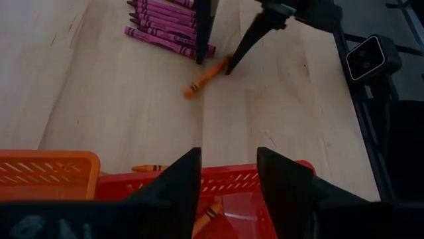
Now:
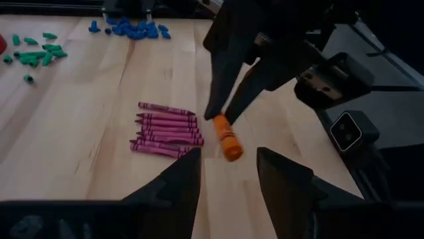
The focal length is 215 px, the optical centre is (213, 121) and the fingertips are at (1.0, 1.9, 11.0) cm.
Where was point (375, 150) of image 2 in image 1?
[390, 81]
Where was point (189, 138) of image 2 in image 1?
[191, 33]
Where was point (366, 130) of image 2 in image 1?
[389, 58]
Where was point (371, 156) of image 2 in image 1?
[383, 87]
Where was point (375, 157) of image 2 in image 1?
[388, 89]
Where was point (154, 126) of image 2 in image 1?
[150, 11]
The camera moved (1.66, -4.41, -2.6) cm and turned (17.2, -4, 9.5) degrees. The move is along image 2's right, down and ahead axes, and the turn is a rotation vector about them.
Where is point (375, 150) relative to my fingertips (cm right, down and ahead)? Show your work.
Same point in image 1: (390, 81)
Lens distortion: small
Corrected for the turn = (390, 81) rotated by (-17.2, 4, -9.5) degrees = (406, 115)
Parallax in y = 115 - 150 = -35 px
Pixels from centre = 115 - 121 = -6 px
Depth = (focal length × move down - pixels from centre × move ahead) / parallax = (215 × (-4.41) - (-6) × (-2.6)) / (-35) = (-948.15 - 15.6) / (-35) = -963.75 / (-35) = 27.5 cm
Right of the camera ≈ 21.0 cm
Down from the camera ≈ 3.7 cm
Offset = (right, down, depth) - fingertips = (21.0, 3.7, 27.5) - (1.0, 1.9, 11.0) = (20.0, 1.8, 16.5) cm
If I closed now, would that point be between the fingertips? no
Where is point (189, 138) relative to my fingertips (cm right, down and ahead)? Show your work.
Same point in image 1: (191, 33)
Lens distortion: small
Corrected for the turn = (191, 33) rotated by (-17.2, 4, -9.5) degrees = (199, 105)
Parallax in y = 105 - 138 = -33 px
Pixels from centre = 105 - 121 = -16 px
Depth = (focal length × move down - pixels from centre × move ahead) / parallax = (215 × (-4.41) - (-16) × (-2.6)) / (-33) = (-948.15 - 41.6) / (-33) = -989.75 / (-33) = 30.0 cm
Right of the camera = (x - centre x) × depth / focal length = (189 - 213) × 30.0 / 215 = -3.3 cm
Down from the camera = (y - centre y) × depth / focal length = (138 - 121) × 30.0 / 215 = 2.4 cm
Offset = (right, down, depth) - fingertips = (-3.3, 2.4, 30.0) - (1.0, 1.9, 11.0) = (-4.3, 0.5, 19.0) cm
If I closed now, would that point be between the fingertips? no
